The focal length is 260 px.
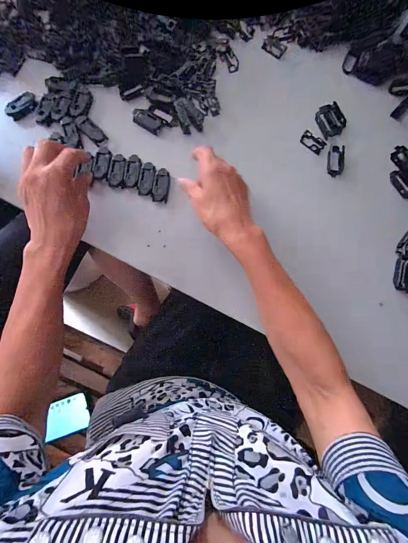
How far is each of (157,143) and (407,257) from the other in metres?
0.417

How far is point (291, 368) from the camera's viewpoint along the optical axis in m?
0.317

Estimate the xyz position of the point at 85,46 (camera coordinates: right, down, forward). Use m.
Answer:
(-0.186, -0.352, 0.402)

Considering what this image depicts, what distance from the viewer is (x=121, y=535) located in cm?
15.6

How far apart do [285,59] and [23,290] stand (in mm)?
530

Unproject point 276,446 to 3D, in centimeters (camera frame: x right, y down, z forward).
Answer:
(6.7, 16.3, 24.0)

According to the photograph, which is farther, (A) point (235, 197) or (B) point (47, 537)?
(A) point (235, 197)

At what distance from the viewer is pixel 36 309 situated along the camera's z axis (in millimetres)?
295

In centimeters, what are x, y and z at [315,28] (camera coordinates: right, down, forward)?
(19.0, -41.3, 43.8)

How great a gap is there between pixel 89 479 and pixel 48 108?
47.4 centimetres

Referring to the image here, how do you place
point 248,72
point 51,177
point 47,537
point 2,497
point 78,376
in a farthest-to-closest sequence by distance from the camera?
point 78,376
point 248,72
point 51,177
point 2,497
point 47,537

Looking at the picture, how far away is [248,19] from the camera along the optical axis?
0.433 meters

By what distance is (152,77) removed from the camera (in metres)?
0.400

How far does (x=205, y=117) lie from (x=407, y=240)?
1.197 feet

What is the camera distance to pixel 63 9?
411mm

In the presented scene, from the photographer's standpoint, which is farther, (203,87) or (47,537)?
(203,87)

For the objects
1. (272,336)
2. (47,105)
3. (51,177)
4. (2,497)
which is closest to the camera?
(2,497)

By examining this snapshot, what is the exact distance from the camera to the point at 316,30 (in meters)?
0.437

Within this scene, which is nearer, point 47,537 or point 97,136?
point 47,537

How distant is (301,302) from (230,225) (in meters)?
0.123

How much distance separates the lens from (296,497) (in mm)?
203

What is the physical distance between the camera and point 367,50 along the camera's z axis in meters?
0.433

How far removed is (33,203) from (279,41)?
46.6 cm
